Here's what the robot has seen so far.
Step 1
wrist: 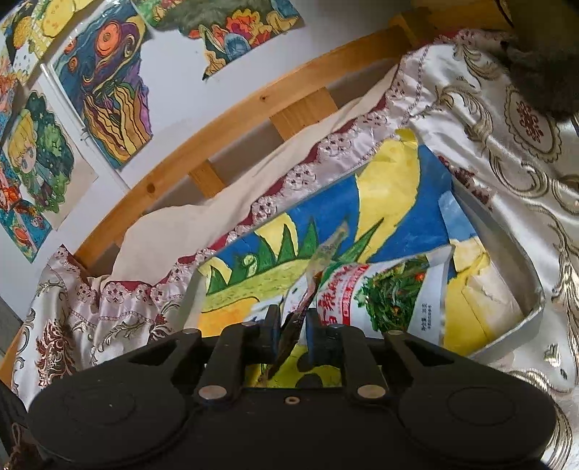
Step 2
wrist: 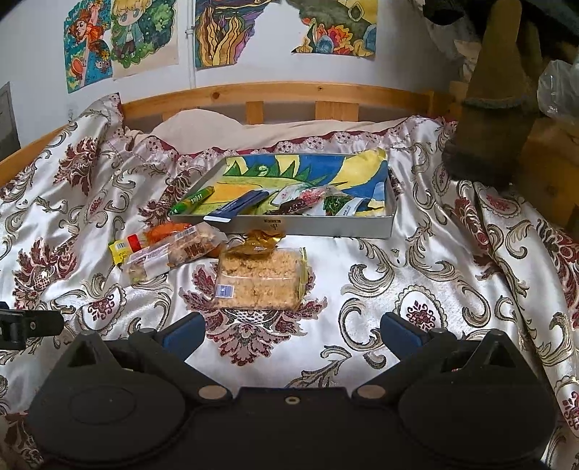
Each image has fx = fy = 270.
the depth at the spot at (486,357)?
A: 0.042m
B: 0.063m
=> B: 0.063m
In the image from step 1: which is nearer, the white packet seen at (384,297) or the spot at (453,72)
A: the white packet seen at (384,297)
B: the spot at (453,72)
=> A: the white packet seen at (384,297)
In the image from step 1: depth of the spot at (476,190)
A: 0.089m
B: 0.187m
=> B: 0.187m
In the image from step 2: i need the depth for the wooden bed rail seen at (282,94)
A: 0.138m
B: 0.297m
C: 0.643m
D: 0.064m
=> C: 0.643m
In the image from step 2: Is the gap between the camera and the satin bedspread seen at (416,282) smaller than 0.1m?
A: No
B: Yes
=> A: No
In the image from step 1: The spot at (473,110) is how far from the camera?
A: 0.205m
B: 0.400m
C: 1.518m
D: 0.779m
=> A: 0.205m
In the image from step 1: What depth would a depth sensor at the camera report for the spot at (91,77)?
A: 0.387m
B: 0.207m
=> A: 0.387m
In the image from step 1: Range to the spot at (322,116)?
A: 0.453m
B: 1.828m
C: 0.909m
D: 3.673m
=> A: 0.453m
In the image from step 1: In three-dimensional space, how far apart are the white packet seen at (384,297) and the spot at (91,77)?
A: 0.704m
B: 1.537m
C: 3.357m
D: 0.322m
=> A: 0.704m
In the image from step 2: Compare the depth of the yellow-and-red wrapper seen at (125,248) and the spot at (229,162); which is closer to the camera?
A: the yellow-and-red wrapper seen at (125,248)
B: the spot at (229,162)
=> A: the yellow-and-red wrapper seen at (125,248)
